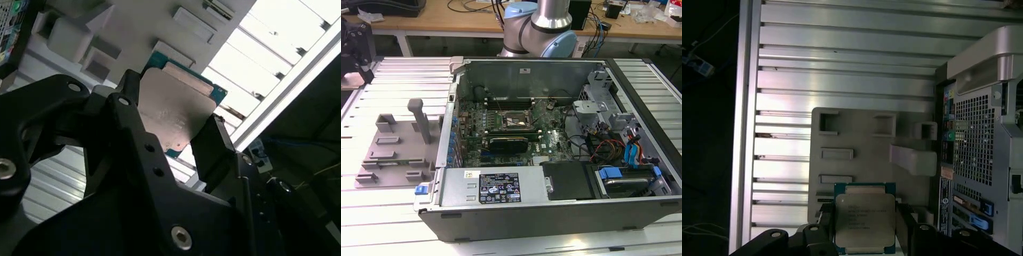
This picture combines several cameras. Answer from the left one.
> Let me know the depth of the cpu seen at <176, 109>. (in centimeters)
About 14.5 cm
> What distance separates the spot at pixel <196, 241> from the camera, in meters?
About 0.064 m
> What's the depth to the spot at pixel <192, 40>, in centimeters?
About 34.3 cm
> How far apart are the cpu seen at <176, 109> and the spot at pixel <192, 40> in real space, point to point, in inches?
About 8.8 in
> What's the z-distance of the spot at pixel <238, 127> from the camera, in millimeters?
About 424 mm
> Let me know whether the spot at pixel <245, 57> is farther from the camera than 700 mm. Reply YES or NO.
NO
